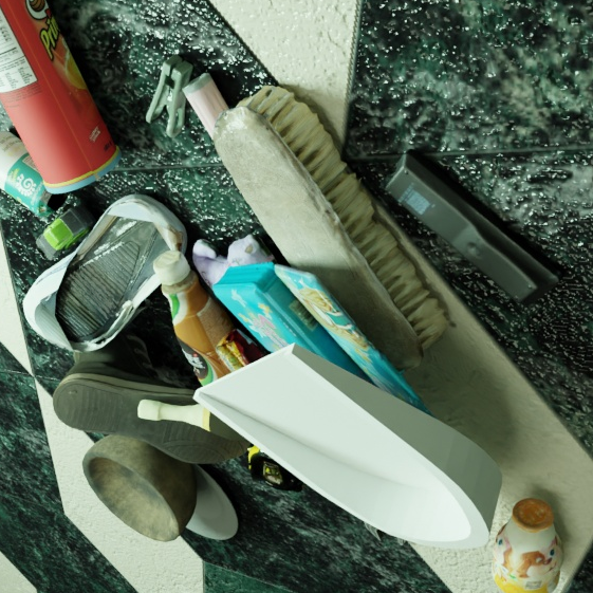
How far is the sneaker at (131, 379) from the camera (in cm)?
112.7
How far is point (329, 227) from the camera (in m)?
0.775
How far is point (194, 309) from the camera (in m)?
0.957
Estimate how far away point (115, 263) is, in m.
1.020
